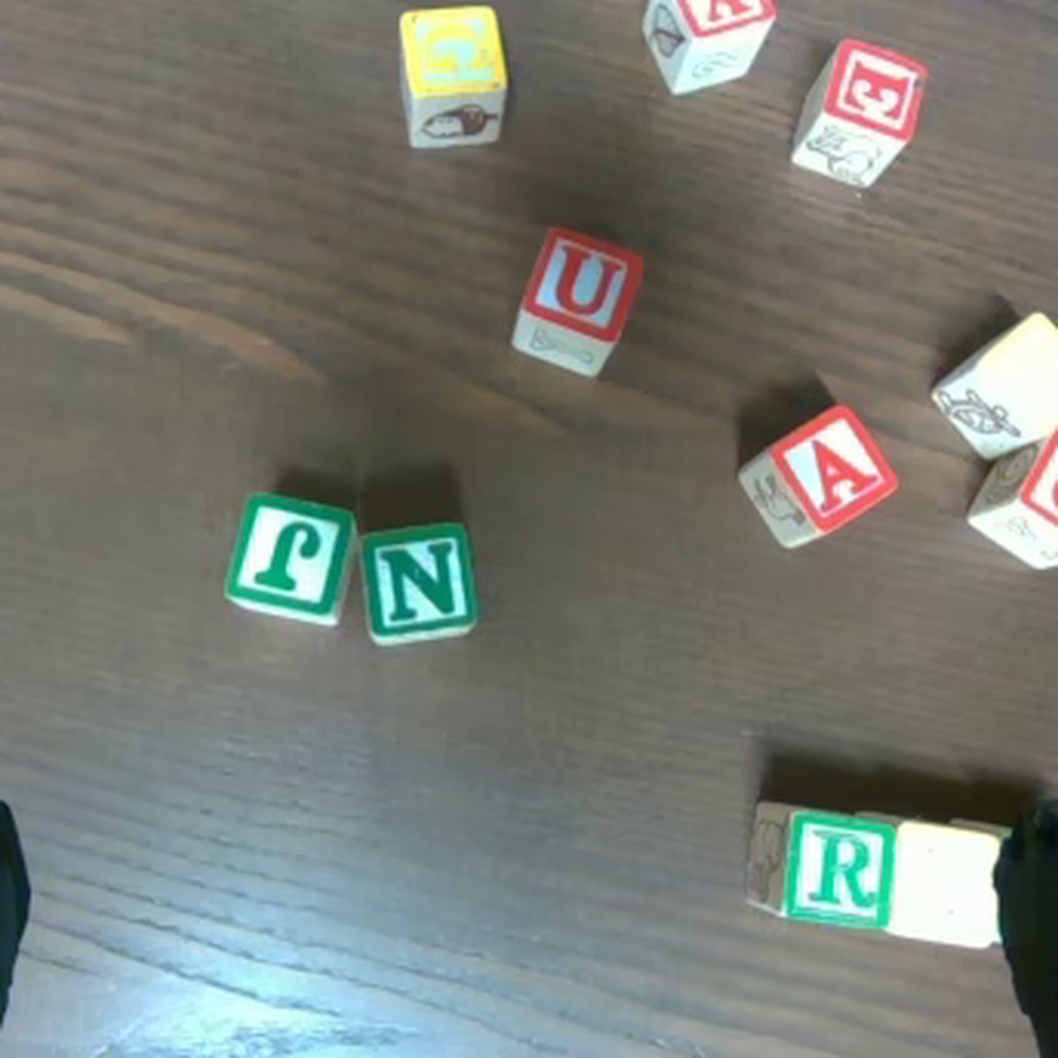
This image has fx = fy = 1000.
Planning a pinch grasp: is the green-edged cube at (416, 561) narrower than the 13 mm finger gap? Write 1 for yes and 0 for no.
=> 0
10 mm: is the green-faced cube at (293, 539) wider than that? Write 1 for yes and 0 for no.
=> 1
I want to know how far the green-edged cube at (416, 561) is from the yellow-topped cube at (450, 59).
=> 156 mm.
